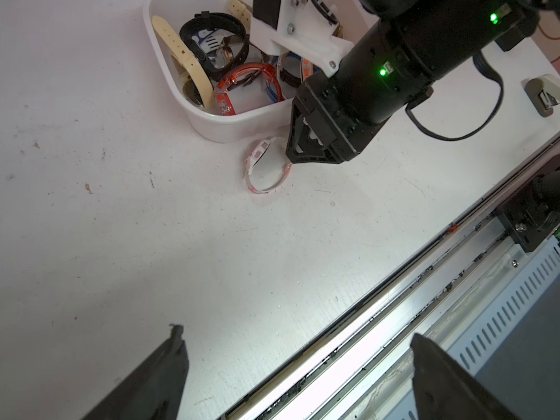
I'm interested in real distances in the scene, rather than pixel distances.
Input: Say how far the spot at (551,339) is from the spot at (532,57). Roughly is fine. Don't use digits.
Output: Forty-seven centimetres
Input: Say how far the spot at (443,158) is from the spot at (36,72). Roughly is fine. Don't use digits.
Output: Fifty centimetres
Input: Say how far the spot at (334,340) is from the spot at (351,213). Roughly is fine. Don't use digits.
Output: Thirteen centimetres
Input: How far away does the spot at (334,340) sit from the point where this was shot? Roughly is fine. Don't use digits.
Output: Twenty-eight centimetres
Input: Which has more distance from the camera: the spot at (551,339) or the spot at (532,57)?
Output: The spot at (532,57)
